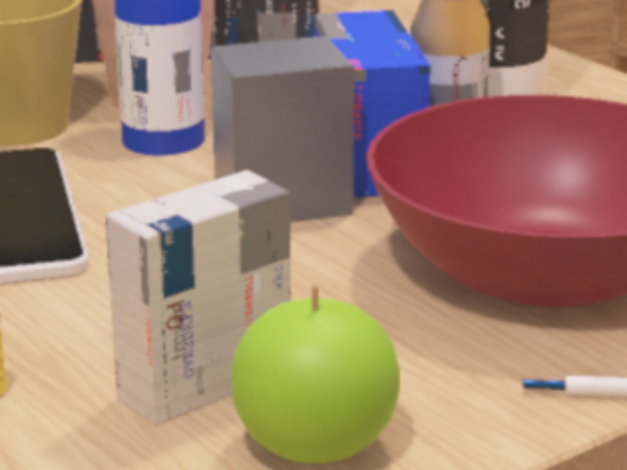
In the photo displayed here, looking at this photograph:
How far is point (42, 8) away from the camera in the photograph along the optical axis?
1000mm

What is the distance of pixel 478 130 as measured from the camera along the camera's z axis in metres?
0.87

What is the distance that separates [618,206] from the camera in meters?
0.86

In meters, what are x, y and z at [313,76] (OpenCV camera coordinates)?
(0.000, -0.077, 0.846)

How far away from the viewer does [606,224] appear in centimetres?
85.4

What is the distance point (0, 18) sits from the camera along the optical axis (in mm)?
1003

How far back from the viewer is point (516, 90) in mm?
973

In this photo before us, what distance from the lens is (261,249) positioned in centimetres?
70.3

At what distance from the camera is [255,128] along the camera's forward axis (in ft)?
2.78

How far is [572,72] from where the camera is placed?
3.532ft
